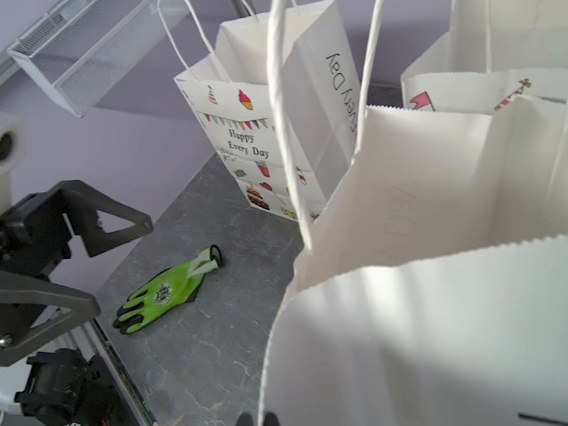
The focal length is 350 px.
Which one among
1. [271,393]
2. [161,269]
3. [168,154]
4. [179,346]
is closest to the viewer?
[271,393]

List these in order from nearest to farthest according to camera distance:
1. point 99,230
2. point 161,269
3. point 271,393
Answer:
point 271,393 → point 99,230 → point 161,269

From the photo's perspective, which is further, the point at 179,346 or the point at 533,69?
the point at 179,346

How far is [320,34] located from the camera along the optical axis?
1.422 feet

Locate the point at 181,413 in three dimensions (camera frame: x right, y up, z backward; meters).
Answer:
(-0.154, -0.279, -0.490)

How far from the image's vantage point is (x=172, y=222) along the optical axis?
76.4cm

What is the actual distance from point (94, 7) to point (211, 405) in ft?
2.193

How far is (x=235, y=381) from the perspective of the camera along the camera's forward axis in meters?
0.490

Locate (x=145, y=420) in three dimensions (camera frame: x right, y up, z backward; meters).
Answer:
(-0.215, -0.300, -0.505)

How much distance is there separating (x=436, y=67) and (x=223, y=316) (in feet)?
1.422

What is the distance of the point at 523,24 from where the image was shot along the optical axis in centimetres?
32.3

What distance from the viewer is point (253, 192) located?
632 millimetres

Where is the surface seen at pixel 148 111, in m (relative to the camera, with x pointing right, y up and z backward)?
(-0.299, 0.205, -0.756)

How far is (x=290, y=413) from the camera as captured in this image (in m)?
0.100

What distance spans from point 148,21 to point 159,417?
1.964 ft

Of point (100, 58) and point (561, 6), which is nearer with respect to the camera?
point (561, 6)

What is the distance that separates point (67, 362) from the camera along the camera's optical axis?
459mm

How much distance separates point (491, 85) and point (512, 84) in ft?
0.040

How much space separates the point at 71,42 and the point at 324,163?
50.6 centimetres

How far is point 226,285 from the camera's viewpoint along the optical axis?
60.1 centimetres

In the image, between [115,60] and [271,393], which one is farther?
[115,60]

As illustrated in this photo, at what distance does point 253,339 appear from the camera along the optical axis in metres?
0.519

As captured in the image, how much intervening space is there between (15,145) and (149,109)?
1.909 feet
